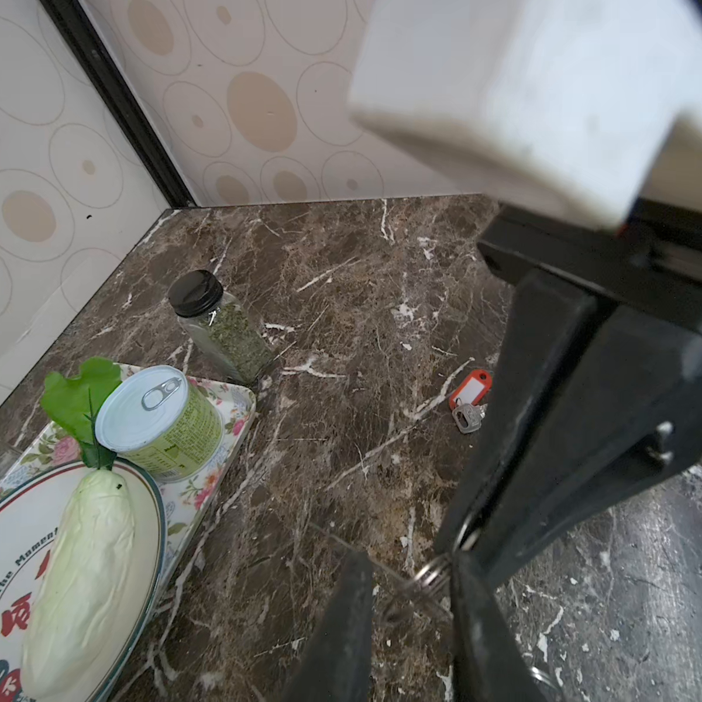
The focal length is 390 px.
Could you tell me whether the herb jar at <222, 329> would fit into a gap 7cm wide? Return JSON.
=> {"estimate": true}
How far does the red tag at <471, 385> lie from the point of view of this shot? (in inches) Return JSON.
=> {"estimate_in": 14.0}
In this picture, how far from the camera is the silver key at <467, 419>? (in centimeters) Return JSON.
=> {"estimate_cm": 33.6}
